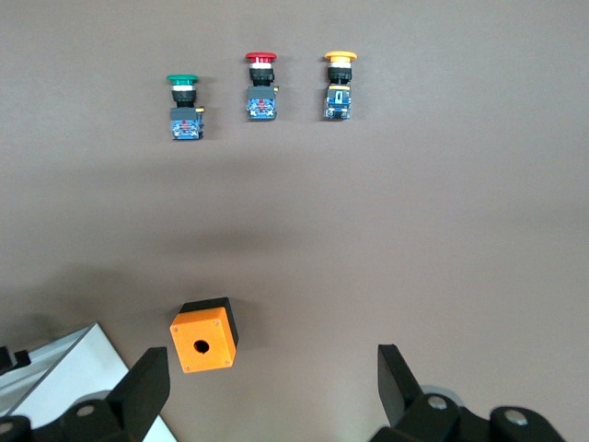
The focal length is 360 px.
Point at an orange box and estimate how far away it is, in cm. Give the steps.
Location: (203, 334)
Opposite edges: (199, 302), (209, 370)
Apparent size = √((209 − 199)² + (370 − 302)²) = 69 px
Real size ≈ 9.7 cm
Depth = focal length × real size ÷ apparent size = 360 × 9.7 ÷ 69 = 50.6 cm
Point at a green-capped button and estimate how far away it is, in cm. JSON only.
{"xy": [184, 105], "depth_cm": 43.9}
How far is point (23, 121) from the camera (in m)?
0.466
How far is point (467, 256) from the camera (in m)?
0.519
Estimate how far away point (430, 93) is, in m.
0.457
